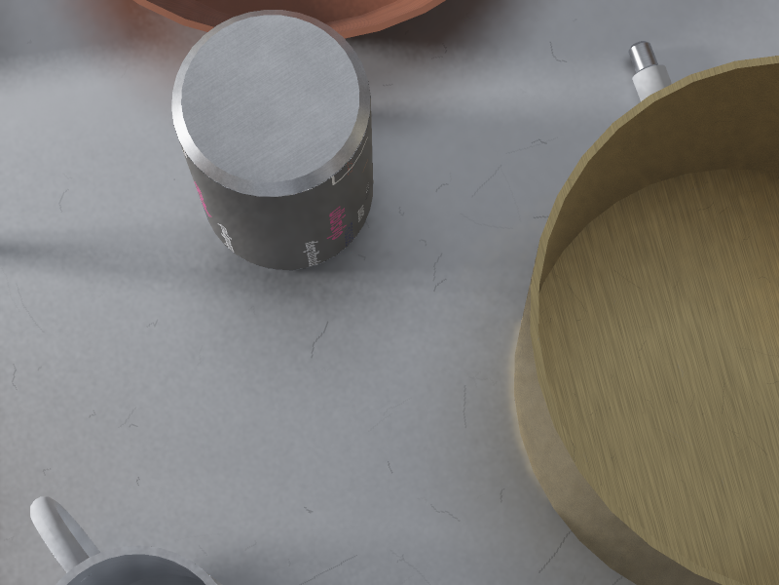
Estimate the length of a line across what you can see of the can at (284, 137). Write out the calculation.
True span ≈ 7.0 cm
Edges: (190, 169), (370, 109)
Apparent span = √((370 − 190)² + (169 − 109)²) = 190 px
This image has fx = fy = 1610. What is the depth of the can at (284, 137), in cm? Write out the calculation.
Distance = focal length × true span ÷ apparent span = 1610 × 7.0 ÷ 190 = 59.3 cm
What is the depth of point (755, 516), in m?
0.663
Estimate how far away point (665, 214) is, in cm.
69.5
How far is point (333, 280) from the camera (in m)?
0.692
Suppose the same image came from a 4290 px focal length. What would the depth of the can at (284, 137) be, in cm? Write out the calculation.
Distance = focal length × true span ÷ apparent span = 4290 × 7.0 ÷ 190 = 158.1 cm
